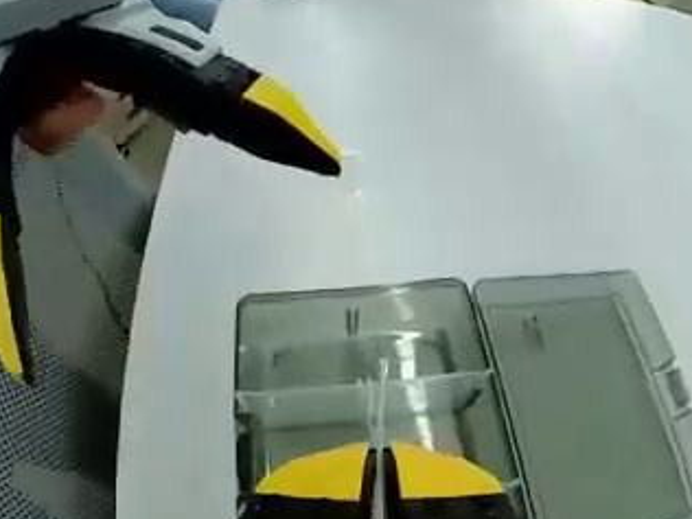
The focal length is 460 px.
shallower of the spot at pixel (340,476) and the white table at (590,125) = spot at pixel (340,476)
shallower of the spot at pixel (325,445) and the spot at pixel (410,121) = spot at pixel (325,445)
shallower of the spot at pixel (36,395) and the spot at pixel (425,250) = spot at pixel (36,395)
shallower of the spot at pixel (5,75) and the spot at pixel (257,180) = spot at pixel (5,75)
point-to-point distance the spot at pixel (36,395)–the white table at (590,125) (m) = 0.508
